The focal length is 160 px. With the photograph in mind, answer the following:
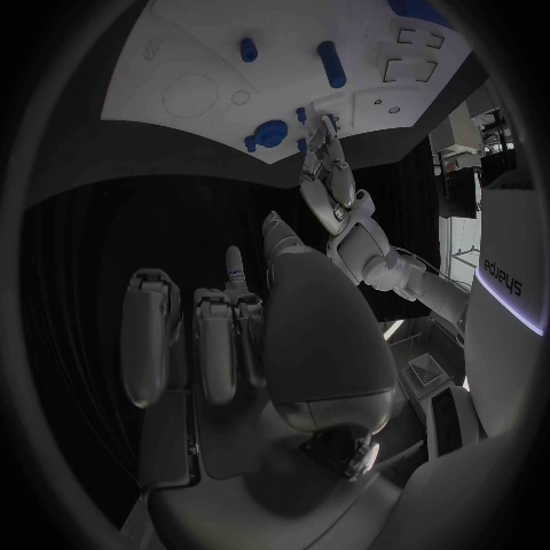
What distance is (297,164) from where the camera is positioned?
0.460m

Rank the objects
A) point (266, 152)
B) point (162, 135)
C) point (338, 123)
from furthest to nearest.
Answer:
point (266, 152) → point (338, 123) → point (162, 135)

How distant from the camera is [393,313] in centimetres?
121.2

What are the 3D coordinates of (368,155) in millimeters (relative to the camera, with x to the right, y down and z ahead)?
(349, -344, 428)

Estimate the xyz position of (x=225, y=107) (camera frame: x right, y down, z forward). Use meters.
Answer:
(-0.061, -0.174, 0.150)

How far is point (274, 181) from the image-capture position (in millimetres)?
614

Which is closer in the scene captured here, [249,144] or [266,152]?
[249,144]

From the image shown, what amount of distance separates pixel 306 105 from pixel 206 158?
21.0 cm

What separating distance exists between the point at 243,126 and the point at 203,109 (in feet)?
0.262

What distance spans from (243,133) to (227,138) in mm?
29

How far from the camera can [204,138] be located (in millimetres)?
200

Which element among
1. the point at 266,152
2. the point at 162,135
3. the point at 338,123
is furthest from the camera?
the point at 266,152

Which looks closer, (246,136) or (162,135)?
(162,135)

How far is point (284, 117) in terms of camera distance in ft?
0.669

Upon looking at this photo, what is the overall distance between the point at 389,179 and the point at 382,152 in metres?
1.017

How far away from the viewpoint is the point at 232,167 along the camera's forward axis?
0.360 metres

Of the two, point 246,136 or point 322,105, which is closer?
point 322,105

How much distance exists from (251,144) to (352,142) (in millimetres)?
285

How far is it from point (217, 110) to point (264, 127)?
0.087 metres

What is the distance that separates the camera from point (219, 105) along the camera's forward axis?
5.68 inches

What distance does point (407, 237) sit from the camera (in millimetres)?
1103

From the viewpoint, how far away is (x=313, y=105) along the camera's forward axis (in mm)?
176

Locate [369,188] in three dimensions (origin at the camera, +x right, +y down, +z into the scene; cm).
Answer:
(88.1, -61.7, 114.0)
